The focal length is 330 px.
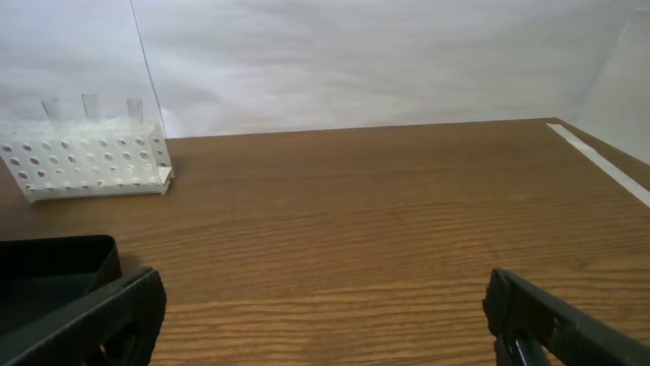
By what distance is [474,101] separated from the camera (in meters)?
0.641

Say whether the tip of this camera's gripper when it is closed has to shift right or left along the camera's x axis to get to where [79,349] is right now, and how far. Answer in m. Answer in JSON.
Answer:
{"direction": "left", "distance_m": 0.050}

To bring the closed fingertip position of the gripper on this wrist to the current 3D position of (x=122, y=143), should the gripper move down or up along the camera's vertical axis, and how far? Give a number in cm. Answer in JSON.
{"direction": "up", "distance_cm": 8.3}

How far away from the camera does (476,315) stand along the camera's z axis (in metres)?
0.291

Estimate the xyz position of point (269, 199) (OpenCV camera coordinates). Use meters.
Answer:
(-0.074, 0.018, 0.444)

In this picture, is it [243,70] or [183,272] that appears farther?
[243,70]

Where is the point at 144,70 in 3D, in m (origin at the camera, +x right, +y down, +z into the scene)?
(-0.300, -0.193, 0.547)

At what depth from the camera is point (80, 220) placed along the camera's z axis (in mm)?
409

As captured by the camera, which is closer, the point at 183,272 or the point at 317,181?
the point at 183,272

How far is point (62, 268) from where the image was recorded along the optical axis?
324 millimetres

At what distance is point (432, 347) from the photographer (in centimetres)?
26.6

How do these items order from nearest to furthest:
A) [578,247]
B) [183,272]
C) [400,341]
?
[400,341]
[183,272]
[578,247]

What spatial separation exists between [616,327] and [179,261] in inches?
16.14

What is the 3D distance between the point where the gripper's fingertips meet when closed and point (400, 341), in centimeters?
20.9

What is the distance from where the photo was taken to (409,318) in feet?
0.949

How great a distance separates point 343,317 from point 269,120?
1.385 feet

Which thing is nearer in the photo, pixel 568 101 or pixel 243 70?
pixel 243 70

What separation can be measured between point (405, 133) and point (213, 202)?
37.2 cm

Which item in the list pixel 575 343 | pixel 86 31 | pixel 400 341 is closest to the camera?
pixel 575 343

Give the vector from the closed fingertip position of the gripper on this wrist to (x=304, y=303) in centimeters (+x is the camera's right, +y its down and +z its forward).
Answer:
(-2.0, 7.8, 20.7)

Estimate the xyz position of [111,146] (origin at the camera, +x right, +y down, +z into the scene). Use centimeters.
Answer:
(-27.0, -5.0, 41.6)

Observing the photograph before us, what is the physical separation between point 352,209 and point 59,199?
397 millimetres

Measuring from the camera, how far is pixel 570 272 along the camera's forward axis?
0.332 meters

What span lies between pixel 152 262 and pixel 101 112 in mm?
373

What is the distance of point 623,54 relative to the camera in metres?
0.605

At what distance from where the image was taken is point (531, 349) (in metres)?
0.082

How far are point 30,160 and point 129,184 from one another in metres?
0.115
